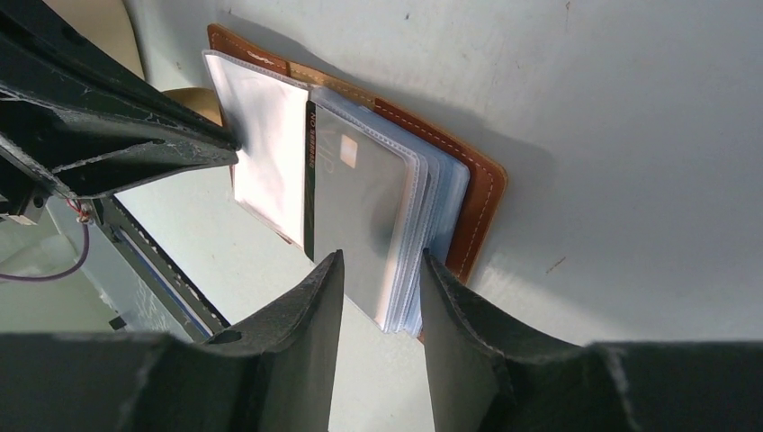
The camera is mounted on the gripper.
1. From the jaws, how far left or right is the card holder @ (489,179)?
Right by 3.5 centimetres
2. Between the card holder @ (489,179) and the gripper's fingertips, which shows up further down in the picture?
The gripper's fingertips
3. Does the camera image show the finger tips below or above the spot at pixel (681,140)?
Below
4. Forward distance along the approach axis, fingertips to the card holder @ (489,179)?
0.7 centimetres
